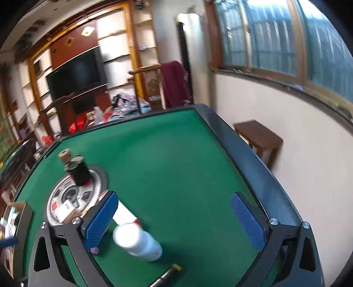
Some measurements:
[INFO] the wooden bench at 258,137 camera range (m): 0.832
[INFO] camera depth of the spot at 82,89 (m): 1.687
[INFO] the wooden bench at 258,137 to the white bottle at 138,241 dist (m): 0.985
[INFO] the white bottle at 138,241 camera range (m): 0.107
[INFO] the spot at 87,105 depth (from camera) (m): 1.935
